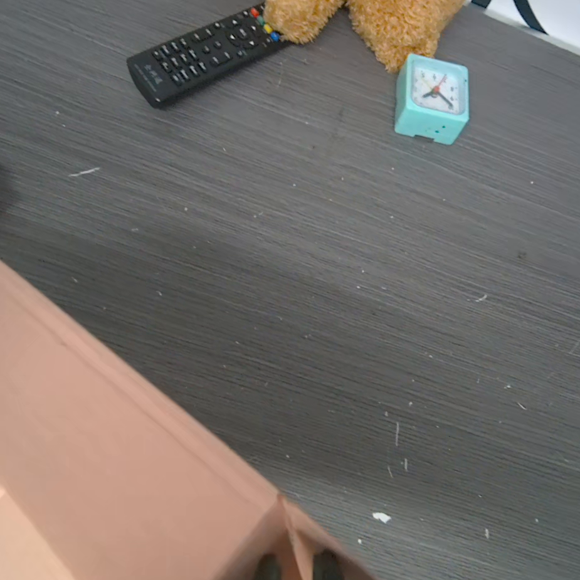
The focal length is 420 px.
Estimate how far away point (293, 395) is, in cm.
31.6
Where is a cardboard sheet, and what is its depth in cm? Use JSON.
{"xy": [153, 511], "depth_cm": 9.2}
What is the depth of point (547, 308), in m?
0.371
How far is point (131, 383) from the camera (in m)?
0.114
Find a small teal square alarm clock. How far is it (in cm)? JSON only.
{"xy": [433, 83], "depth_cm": 37.9}
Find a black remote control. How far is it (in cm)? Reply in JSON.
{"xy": [199, 56], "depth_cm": 35.6}
